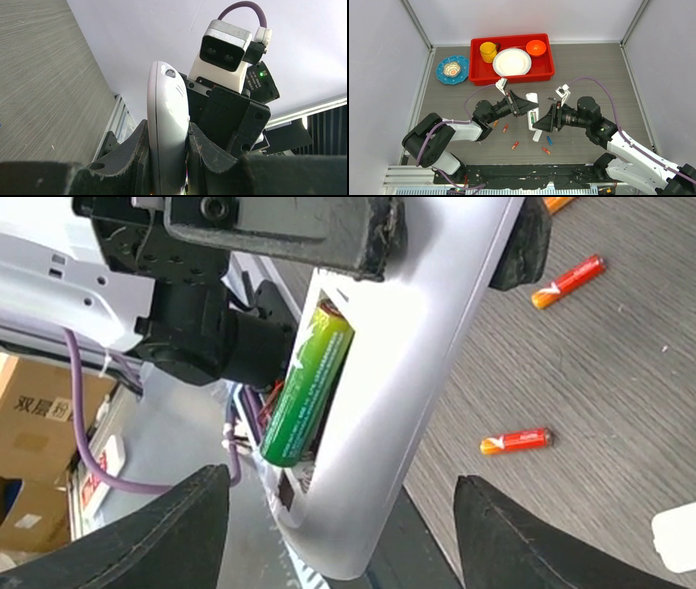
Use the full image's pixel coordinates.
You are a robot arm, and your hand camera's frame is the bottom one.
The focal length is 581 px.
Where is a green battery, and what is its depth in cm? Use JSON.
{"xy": [308, 383], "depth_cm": 12.9}
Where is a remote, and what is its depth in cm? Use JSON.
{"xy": [458, 277], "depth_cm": 10.1}
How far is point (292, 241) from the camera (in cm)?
11.3
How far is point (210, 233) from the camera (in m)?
0.136
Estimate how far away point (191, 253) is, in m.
0.279
